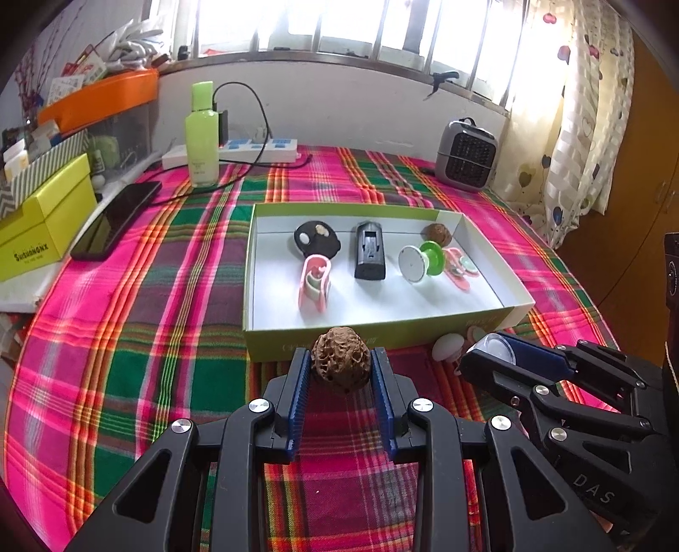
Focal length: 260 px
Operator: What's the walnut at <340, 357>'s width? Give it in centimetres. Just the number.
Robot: 2.4
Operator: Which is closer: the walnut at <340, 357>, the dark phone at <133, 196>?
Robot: walnut
